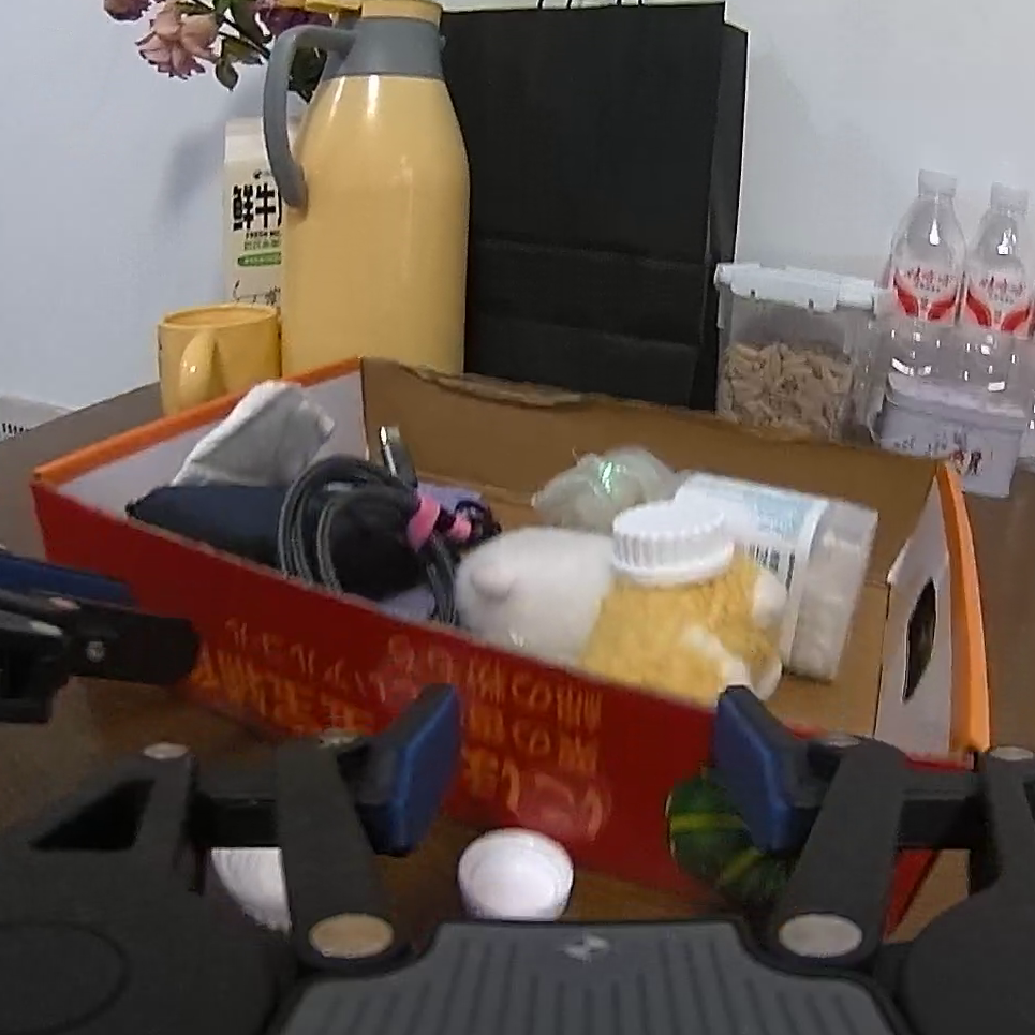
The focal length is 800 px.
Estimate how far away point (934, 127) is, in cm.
55.7
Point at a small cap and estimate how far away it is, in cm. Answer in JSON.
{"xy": [513, 874], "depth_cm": 19.2}
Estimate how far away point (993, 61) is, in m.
0.52
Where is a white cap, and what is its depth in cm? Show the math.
Pixel: (662, 545)
Edges: (612, 543), (735, 543)
Apparent size = 735 − 612 = 123 px
Real size ≈ 3.9 cm
Depth = focal length × real size ÷ apparent size = 800 × 3.9 ÷ 123 = 25.4 cm
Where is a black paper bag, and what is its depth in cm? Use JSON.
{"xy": [602, 119], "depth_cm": 54.8}
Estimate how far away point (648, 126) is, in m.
0.53
